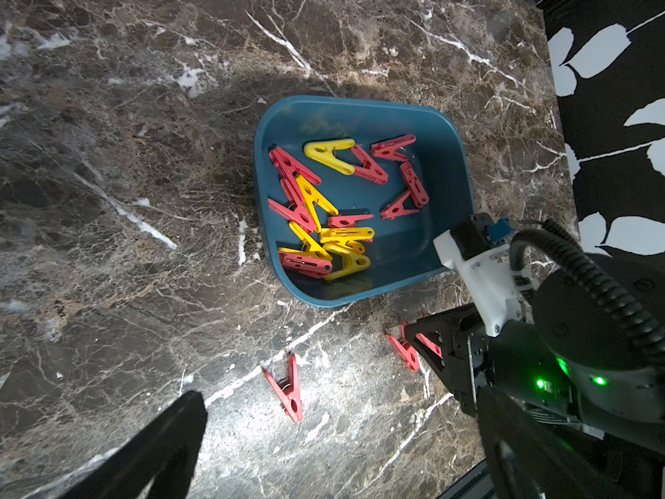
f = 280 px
the red clothespin @ (x=287, y=394) offset from the jaw tips along pointing direction - 10.8 cm.
the yellow clothespin @ (x=318, y=151) left-right offset from the jaws - Left 2.1 cm.
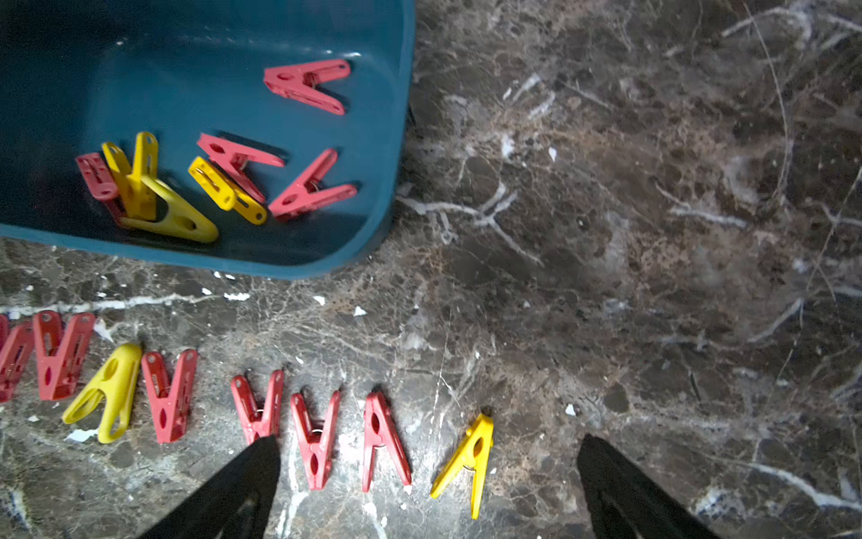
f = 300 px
the yellow clothespin @ (x=112, y=384) offset from the jaw tips along pointing direction - 8.1 cm.
the red peg @ (x=381, y=435) left-right offset from the jaws - Left 2.9 cm.
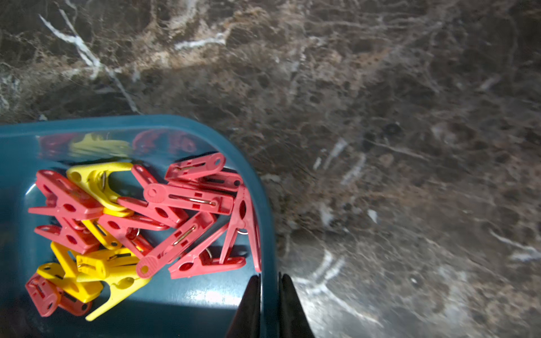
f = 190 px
the yellow clothespin @ (x=62, y=272) offset from the jaw tips along pointing direction - 4.2 cm.
the red clothespin @ (x=243, y=217) left-right offset from the jaws - Left 1.8 cm.
